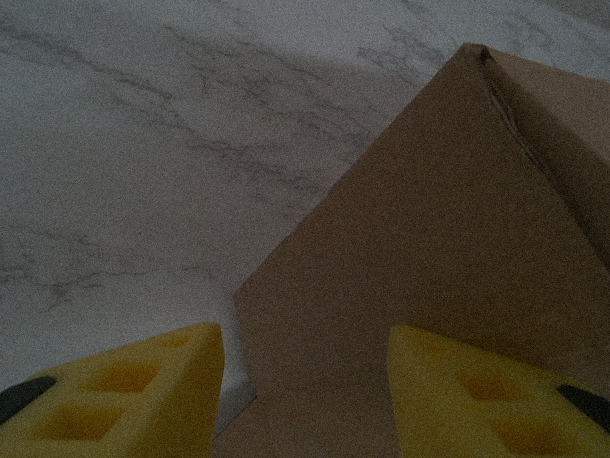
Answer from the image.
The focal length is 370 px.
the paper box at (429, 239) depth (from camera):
8.8 cm
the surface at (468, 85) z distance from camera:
7.4 cm
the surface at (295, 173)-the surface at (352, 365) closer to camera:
The surface at (352, 365)
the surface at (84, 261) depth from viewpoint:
18.2 cm
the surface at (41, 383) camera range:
6.3 cm
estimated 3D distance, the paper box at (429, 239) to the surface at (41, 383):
8.2 cm
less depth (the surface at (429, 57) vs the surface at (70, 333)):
The surface at (70, 333)
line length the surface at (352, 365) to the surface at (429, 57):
33.3 cm
